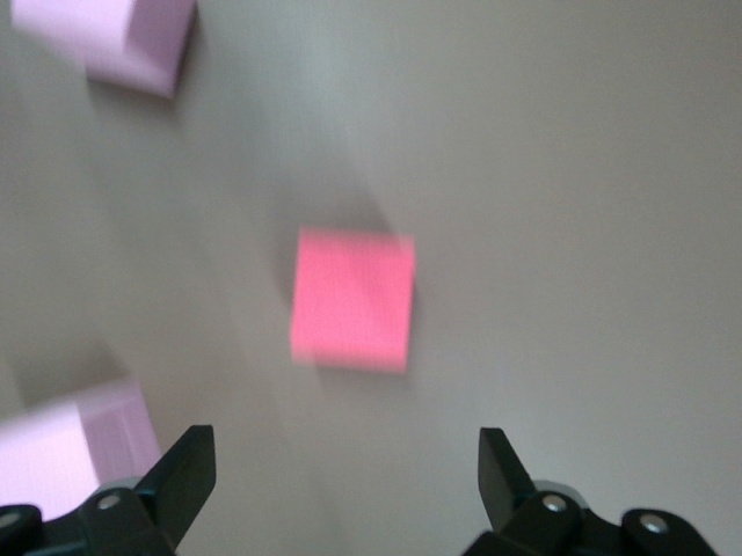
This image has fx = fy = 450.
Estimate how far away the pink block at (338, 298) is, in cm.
23.5
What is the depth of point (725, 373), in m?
0.30
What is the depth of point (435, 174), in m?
0.29
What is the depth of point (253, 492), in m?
0.30
